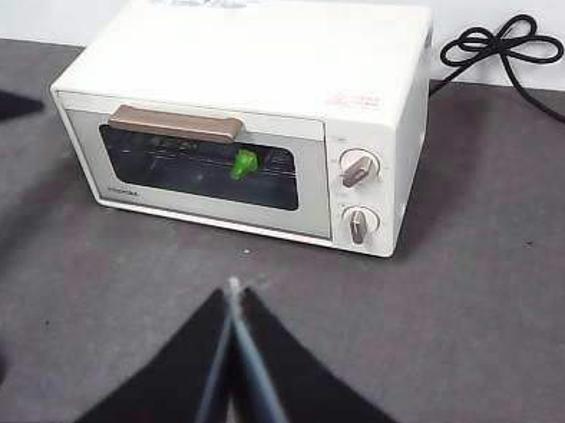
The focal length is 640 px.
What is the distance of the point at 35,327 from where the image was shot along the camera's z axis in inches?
27.12

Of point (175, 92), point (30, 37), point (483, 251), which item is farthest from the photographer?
point (30, 37)

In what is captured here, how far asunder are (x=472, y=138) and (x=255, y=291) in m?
0.359

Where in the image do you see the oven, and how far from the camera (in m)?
[254, 108], 0.596 m

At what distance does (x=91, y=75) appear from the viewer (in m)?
0.662

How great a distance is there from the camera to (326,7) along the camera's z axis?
0.711m

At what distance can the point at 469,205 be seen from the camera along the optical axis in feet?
2.512

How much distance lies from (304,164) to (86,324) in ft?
0.956

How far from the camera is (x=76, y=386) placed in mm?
636

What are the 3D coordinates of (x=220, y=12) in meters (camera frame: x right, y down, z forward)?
(-0.071, -0.229, 0.727)

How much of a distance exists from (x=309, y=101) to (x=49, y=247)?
0.381m

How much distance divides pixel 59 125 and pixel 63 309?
1.135ft

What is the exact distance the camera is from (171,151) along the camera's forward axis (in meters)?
0.689

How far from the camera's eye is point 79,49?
109.7cm

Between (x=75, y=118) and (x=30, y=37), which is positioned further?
(x=30, y=37)

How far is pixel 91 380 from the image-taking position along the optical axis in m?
0.640

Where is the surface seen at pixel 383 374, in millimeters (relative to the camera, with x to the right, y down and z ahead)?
(94, 153, 624)

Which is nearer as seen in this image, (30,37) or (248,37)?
(248,37)
